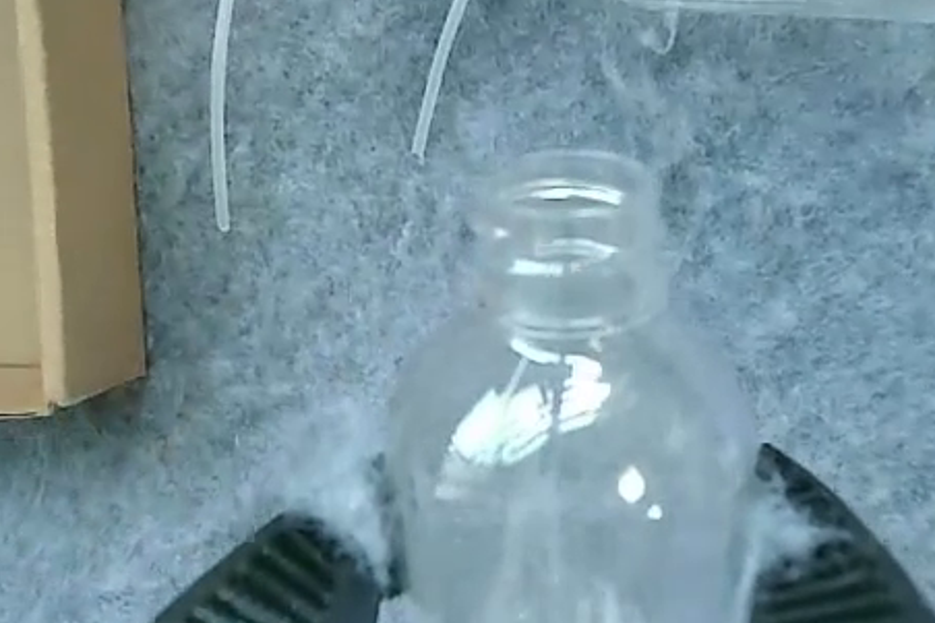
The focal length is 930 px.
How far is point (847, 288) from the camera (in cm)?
21.3
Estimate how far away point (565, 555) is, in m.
0.123
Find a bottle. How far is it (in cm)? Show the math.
Position in the image: (524, 590)
Endpoints: (396, 495), (749, 495)
Apparent size = 749 - 396 = 353 px
Real size ≈ 4.5 cm
Distance = focal length * real size / apparent size = 930 * 4.5 / 353 = 11.9 cm
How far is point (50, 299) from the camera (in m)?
0.201
